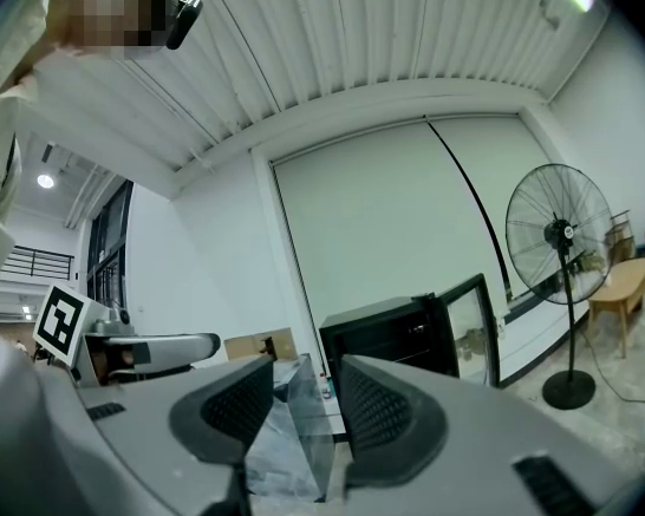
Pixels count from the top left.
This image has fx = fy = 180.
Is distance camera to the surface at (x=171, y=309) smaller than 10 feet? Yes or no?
yes
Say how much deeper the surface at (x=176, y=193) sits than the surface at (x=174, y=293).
0.7 feet
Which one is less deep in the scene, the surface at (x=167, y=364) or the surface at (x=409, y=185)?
the surface at (x=167, y=364)
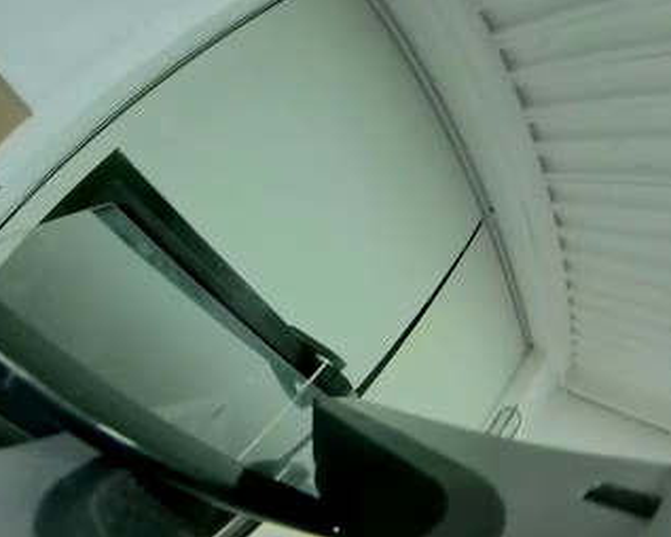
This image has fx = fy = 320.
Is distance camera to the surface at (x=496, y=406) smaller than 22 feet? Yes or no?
yes
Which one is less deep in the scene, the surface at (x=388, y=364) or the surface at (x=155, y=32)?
the surface at (x=155, y=32)
